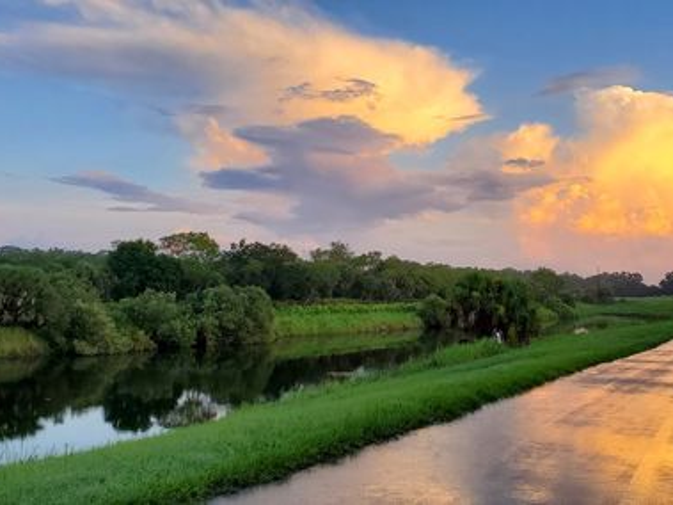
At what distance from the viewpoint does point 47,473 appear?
1182 centimetres

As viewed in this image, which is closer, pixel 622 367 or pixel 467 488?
pixel 467 488

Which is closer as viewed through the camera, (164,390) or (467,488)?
(467,488)

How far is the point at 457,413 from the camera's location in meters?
17.5

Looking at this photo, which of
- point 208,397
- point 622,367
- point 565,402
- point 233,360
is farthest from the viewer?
point 233,360

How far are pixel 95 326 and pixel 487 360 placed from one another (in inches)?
1394

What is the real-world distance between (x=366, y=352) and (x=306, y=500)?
53853 millimetres

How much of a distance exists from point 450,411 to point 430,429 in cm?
201

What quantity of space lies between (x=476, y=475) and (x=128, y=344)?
187ft

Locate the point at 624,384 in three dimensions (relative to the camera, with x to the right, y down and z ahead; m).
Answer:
(7.99, 3.68, 22.99)

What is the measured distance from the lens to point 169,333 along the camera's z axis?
224 ft

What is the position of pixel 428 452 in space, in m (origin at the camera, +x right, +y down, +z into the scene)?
(1.44, 3.11, 13.12)

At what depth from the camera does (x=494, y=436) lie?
47.6ft

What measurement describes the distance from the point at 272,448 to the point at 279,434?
1350mm

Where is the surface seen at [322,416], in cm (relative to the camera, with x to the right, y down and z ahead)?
(-26, 310, 1607)

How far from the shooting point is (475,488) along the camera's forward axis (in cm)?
1043

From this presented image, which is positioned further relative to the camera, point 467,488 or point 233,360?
point 233,360

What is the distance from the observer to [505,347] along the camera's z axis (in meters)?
47.0

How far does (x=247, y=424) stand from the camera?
1599 cm

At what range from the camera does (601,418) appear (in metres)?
16.4

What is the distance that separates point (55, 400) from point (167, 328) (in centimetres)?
3161

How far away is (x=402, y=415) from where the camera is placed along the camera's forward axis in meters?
16.2

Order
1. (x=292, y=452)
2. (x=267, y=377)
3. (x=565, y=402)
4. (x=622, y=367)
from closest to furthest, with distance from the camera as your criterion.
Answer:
1. (x=292, y=452)
2. (x=565, y=402)
3. (x=622, y=367)
4. (x=267, y=377)
